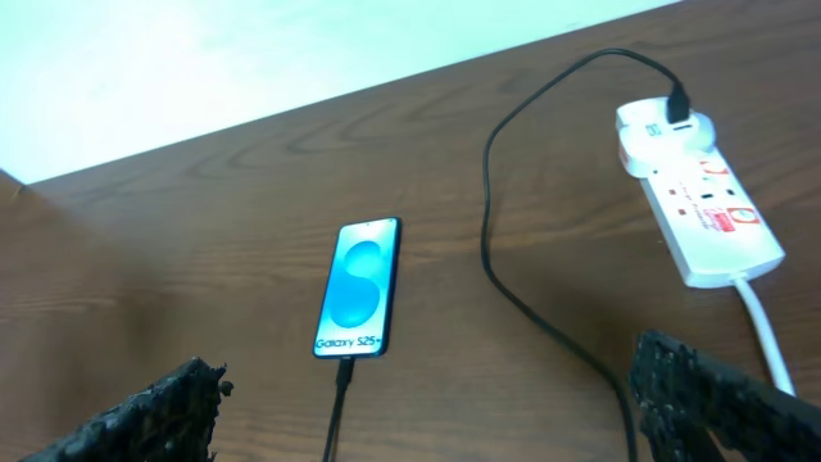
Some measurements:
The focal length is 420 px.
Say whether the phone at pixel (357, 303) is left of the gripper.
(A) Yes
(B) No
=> (A)
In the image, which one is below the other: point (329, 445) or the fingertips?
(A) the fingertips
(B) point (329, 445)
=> (B)
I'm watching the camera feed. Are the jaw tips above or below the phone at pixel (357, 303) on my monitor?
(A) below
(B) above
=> (A)
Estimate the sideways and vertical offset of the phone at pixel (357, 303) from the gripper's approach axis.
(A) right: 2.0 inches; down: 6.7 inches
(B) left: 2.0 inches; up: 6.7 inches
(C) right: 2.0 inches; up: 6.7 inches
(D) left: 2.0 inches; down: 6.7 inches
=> (D)
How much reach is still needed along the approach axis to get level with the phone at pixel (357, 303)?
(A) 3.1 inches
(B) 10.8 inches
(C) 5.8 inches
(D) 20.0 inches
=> (B)
